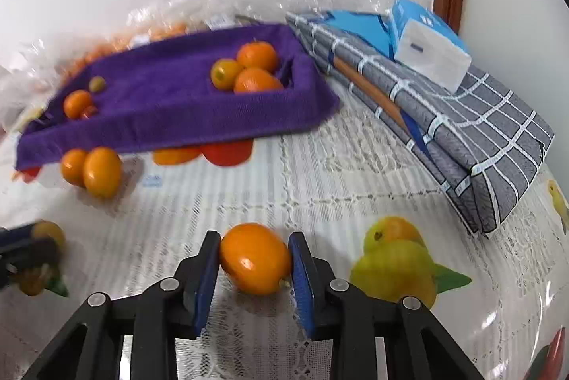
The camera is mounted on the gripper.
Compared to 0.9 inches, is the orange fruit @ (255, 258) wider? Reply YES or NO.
YES.
